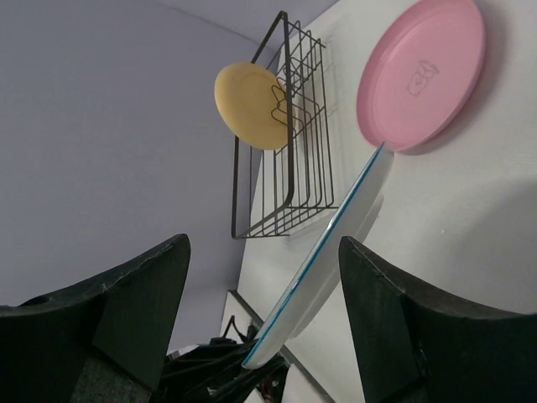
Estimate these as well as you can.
gripper lateral delta to the pink plate at (424, 71) - right by 195 mm
fingers to the pink plate at (424, 71) forward along the approach axis - 317 mm
